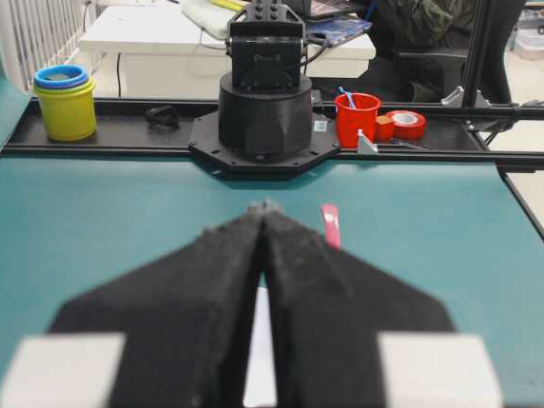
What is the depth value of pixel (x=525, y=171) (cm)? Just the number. 80.7
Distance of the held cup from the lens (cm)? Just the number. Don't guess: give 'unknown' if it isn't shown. unknown
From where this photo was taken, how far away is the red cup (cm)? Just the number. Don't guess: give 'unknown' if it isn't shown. 78.9
